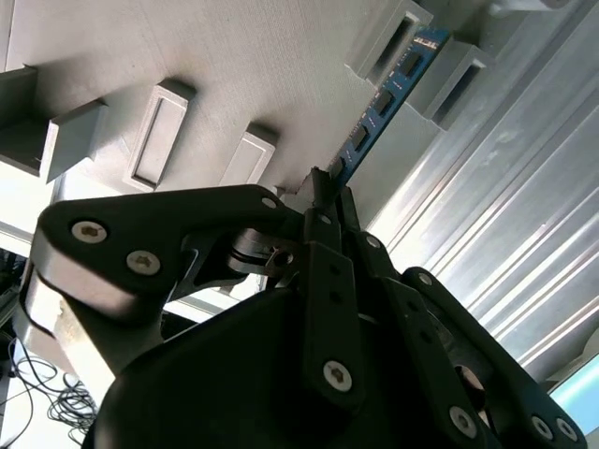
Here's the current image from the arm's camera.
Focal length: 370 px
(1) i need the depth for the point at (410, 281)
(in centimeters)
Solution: 12.1 cm
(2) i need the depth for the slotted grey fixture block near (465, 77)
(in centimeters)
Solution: 16.2 cm
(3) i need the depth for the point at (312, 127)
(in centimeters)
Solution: 19.6 cm
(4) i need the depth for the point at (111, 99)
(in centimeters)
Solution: 18.9 cm
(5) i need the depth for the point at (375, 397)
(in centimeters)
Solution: 7.4 cm
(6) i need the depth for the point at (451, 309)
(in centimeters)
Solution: 11.3 cm
